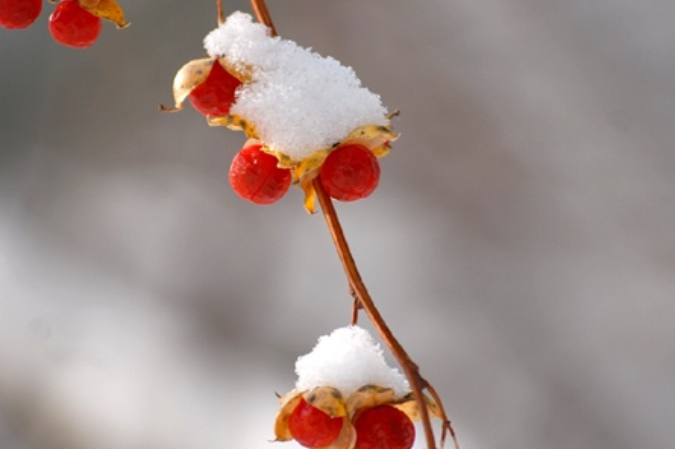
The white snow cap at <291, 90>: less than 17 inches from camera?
Yep

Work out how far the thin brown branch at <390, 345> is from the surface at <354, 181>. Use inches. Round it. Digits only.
1

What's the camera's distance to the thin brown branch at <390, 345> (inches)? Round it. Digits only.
7

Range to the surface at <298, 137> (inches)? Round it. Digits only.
7

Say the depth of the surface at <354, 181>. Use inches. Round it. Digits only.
7

